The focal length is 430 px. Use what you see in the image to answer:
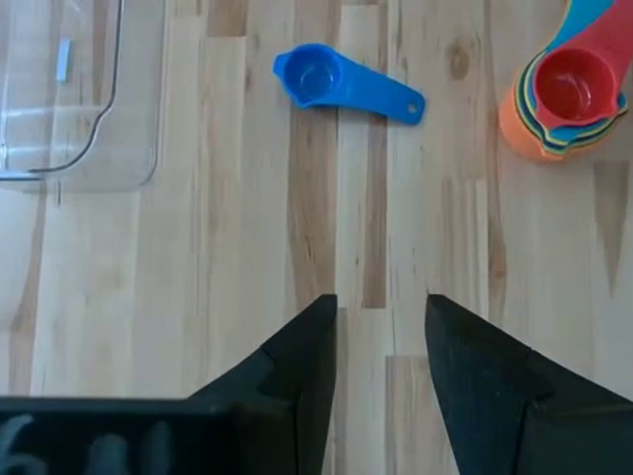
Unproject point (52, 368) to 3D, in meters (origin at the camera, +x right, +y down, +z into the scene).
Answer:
(-0.232, 0.116, 0.391)

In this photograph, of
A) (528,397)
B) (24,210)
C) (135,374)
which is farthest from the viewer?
(24,210)

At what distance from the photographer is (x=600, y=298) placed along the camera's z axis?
0.346 meters

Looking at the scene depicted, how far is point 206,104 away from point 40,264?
209 mm

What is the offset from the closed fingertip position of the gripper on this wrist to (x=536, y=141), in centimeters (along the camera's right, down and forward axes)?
(15.3, -9.5, 21.2)

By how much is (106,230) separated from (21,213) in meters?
0.082

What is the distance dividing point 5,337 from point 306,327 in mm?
423

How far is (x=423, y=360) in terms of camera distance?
0.357m

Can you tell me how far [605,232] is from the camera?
35.1 cm

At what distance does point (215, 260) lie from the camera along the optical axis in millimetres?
386

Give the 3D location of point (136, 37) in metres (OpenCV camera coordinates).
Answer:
(-0.170, -0.189, 0.417)

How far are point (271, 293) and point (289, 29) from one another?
0.803ft

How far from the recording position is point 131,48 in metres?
0.416

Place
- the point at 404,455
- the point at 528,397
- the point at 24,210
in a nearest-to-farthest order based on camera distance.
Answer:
the point at 528,397 < the point at 404,455 < the point at 24,210

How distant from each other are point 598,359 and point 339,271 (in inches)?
9.14

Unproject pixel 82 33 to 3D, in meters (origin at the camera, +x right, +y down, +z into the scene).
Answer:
(-0.223, -0.194, 0.423)

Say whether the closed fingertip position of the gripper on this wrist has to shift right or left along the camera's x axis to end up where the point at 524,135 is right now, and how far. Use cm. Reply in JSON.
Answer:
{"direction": "right", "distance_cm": 14.7}

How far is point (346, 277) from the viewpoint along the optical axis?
372mm

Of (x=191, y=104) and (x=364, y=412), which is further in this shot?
(x=191, y=104)

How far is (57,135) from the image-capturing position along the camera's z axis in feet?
1.360

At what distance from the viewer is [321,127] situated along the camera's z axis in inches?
15.30

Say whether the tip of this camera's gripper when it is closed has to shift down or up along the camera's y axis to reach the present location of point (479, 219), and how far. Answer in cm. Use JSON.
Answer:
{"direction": "up", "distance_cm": 3.6}

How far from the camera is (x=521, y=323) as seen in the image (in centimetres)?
35.1

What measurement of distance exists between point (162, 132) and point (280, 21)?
0.494 feet

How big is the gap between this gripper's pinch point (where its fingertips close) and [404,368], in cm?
27.2

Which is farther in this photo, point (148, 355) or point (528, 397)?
point (148, 355)

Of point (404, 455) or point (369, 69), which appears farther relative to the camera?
point (369, 69)
